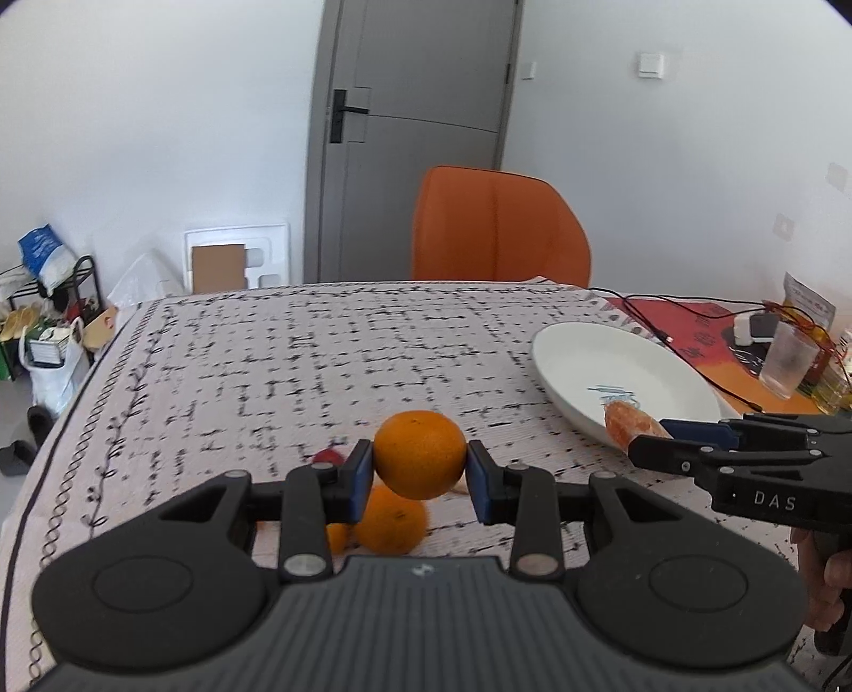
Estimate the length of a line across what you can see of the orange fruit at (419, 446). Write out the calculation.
Actual size ≈ 3.3 cm
Opposite edges: (419, 410), (419, 499)
Size in the image = 499 − 410 = 89 px
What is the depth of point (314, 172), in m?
1.472
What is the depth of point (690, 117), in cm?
75.2
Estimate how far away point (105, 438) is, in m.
0.229
